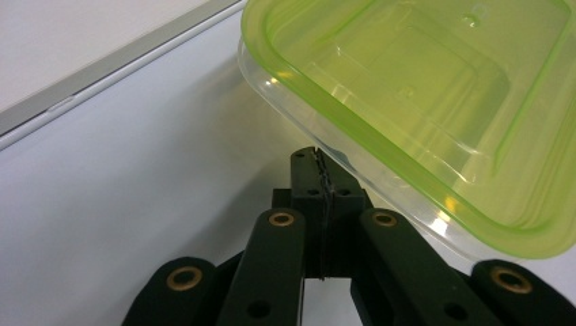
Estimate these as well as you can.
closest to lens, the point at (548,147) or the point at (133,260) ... the point at (133,260)
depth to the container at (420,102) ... 14 centimeters
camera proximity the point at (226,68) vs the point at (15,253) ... the point at (15,253)
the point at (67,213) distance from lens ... 10 centimeters
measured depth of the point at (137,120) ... 12 centimeters
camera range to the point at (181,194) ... 11 centimeters
